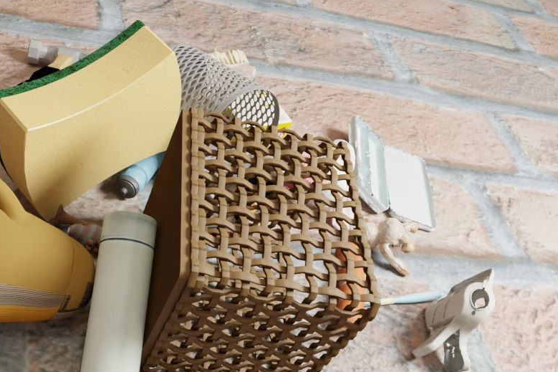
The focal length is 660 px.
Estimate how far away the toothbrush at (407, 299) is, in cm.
99.6
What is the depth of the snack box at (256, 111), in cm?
114.9
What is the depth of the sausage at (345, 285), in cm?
96.4
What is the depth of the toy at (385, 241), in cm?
104.3
